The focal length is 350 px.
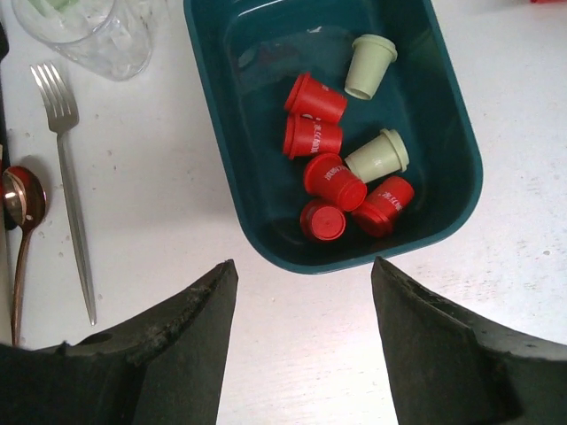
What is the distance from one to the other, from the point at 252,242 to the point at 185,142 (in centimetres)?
12.6

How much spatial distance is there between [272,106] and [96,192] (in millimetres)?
171

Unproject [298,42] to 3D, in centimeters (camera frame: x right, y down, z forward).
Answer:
(1.2, -14.8, 29.7)

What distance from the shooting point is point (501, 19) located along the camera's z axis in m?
0.294

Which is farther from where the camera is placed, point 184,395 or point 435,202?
point 435,202

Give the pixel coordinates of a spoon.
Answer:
(22, 204)

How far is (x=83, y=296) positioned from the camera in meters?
0.296

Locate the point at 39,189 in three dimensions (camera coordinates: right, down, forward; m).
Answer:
(-0.204, -0.021, 0.286)

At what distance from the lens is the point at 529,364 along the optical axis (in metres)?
0.048

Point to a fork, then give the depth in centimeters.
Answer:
[66,177], 29.5 centimeters

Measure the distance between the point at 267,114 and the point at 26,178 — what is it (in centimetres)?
20.4

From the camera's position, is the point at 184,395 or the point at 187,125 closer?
the point at 184,395

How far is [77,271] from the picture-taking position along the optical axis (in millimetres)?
298

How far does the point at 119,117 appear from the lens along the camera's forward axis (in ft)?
0.996

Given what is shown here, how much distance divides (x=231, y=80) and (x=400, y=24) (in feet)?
0.463

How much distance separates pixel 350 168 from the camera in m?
0.267

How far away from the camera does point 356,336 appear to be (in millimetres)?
286

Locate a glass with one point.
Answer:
(89, 36)

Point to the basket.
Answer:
[258,213]

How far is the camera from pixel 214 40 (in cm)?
28.1
